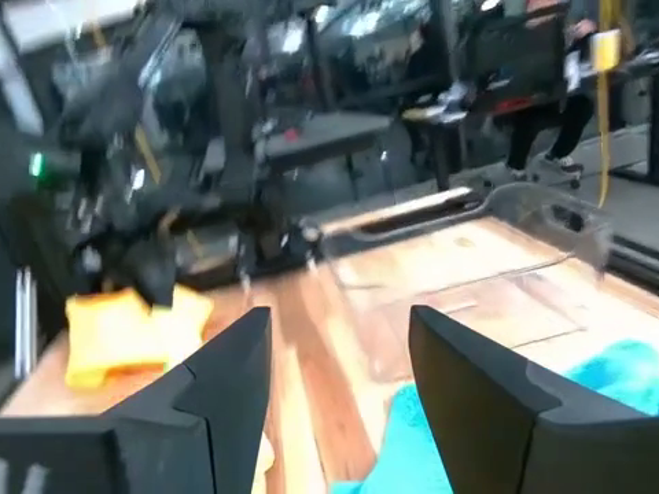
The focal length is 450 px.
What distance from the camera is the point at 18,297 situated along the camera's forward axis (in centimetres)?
63.7

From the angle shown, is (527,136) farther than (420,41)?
No

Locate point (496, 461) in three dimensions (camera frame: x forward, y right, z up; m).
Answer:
(0.069, 0.025, -0.033)

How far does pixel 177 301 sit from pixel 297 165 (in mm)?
541

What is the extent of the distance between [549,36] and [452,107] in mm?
548

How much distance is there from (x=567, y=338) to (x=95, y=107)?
19.64 inches

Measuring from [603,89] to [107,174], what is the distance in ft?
9.345

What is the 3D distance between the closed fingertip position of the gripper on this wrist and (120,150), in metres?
0.393

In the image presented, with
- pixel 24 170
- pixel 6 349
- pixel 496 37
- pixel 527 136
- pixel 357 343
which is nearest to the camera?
pixel 24 170

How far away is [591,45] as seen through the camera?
2.594m

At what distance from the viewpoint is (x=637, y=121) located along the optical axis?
3.629 meters

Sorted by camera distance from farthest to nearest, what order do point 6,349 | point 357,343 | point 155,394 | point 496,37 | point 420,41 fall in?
point 420,41, point 496,37, point 6,349, point 357,343, point 155,394

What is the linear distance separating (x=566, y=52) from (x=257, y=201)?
225.2 cm

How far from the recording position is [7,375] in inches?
22.99

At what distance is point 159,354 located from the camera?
20.61 inches

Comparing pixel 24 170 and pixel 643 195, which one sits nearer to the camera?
pixel 24 170

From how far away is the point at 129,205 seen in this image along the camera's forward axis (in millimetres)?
415

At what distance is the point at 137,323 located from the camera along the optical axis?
1.935ft

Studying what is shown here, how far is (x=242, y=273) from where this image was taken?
699mm

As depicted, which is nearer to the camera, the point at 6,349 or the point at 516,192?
the point at 516,192

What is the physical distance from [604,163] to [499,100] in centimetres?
154.0

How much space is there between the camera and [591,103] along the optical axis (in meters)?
2.613

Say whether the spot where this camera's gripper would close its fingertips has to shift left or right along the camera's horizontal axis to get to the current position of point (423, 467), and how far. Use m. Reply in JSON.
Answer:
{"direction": "right", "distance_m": 0.061}

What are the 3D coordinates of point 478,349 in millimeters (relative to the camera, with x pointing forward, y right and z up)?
(82, 27, -18)

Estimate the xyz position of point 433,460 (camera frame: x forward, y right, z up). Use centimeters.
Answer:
(32.2, 7.3, -15.3)

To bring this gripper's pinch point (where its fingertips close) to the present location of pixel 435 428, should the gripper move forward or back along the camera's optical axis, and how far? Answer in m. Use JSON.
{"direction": "back", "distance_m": 0.019}

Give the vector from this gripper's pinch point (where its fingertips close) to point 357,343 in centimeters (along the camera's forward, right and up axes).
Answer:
(36.9, 2.5, -8.5)
